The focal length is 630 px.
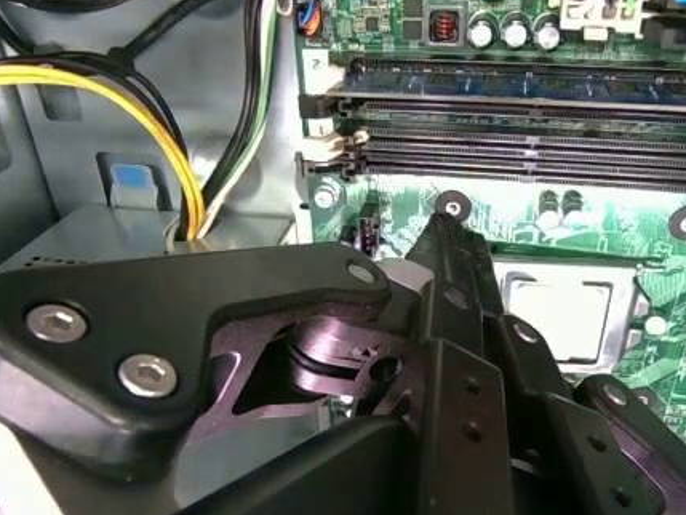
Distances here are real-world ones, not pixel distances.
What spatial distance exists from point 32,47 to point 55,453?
200mm

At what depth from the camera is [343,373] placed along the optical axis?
0.114 metres

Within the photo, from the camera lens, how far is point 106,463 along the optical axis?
0.069 metres

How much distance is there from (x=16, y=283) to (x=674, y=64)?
17.3cm

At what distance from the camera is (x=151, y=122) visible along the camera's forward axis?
0.177 metres

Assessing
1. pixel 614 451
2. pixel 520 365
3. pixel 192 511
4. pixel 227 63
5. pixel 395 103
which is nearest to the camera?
pixel 192 511

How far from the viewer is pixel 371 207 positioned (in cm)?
21.6

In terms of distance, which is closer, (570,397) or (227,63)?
(570,397)

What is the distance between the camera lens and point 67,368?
0.069 metres

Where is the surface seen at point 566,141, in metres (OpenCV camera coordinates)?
(0.067, -0.035, 0.186)

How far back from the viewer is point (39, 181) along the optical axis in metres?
0.256

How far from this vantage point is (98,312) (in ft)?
0.257

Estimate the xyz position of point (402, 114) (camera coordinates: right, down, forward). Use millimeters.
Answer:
(19, -45, 201)

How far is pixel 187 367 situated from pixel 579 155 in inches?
5.91

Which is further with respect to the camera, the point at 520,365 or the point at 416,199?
the point at 416,199

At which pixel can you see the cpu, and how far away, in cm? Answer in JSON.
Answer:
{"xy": [573, 311], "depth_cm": 21.3}

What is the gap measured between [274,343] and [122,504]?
4.9 centimetres

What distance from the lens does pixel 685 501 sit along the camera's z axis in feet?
0.311
